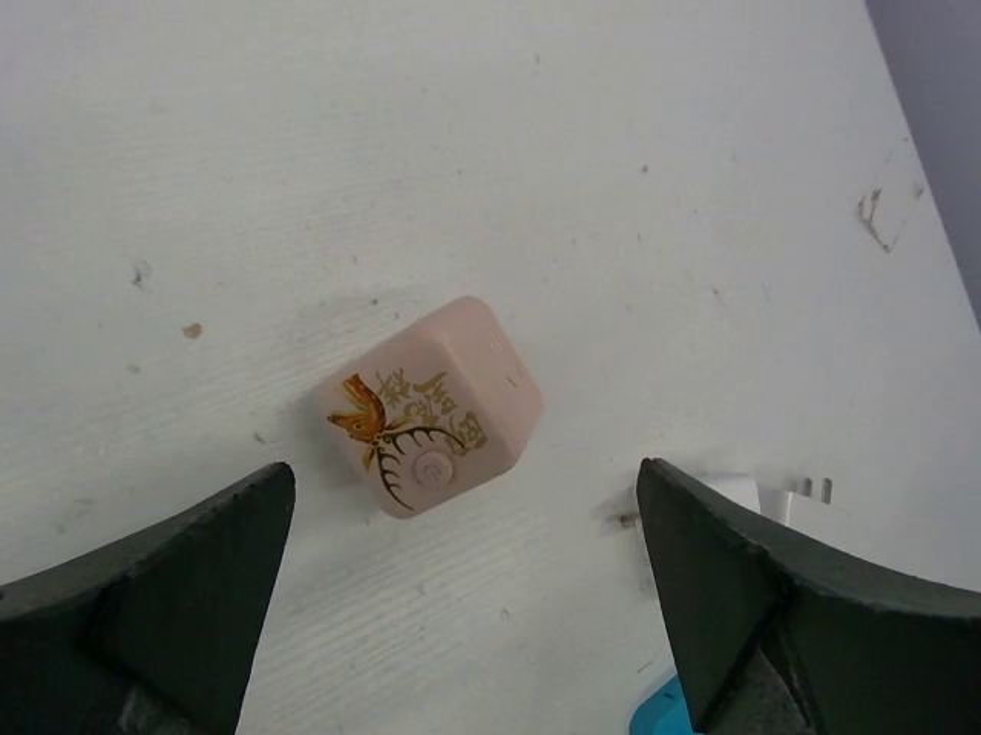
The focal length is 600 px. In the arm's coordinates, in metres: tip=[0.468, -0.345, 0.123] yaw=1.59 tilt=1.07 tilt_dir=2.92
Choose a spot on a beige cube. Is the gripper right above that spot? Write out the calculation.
Beige cube: pixel (434, 412)
Going straight down, the gripper lands at: (405, 473)
Error right in the picture ≈ 0.005 m
Error up in the picture ≈ 0.019 m
Picture right, in the arm's axes = (cos(yaw), sin(yaw)) = (cos(1.59), sin(1.59)) = (-0.019, 1.000)
Picture up, in the arm's axes = (-sin(yaw), cos(yaw)) = (-1.000, -0.019)
Move = error right * picture right + error up * picture up = 0.005 * (-0.019, 1.000) + 0.019 * (-1.000, -0.019) = (-0.019, 0.005) m
Target = tip + move = (0.468, -0.345) + (-0.019, 0.005) = (0.449, -0.340) m
Length of the move = sqrt((-0.019)^2 + 0.005^2) = 0.01965 m
Lined up (within 0.02 m)? 0.01965 < 0.02, so yes
